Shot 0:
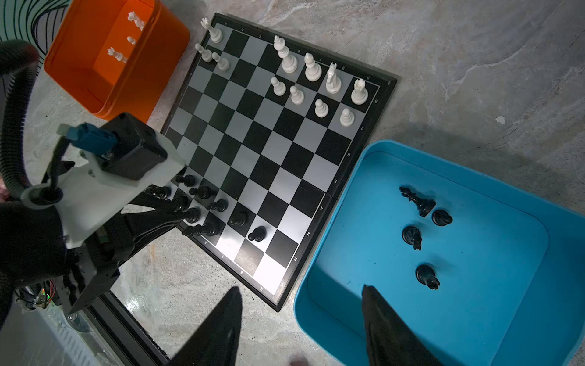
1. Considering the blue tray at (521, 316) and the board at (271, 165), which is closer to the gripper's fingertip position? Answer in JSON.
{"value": "board"}
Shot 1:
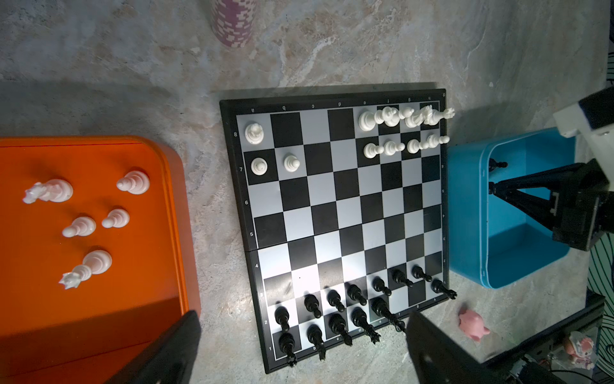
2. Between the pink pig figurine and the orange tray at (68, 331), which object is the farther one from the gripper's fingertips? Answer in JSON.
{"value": "pink pig figurine"}
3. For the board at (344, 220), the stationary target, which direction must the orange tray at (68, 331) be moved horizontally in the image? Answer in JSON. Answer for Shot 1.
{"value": "right"}
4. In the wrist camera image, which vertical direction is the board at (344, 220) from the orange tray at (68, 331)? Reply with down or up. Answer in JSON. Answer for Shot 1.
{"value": "up"}
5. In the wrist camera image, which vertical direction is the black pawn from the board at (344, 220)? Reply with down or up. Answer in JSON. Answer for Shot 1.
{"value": "down"}
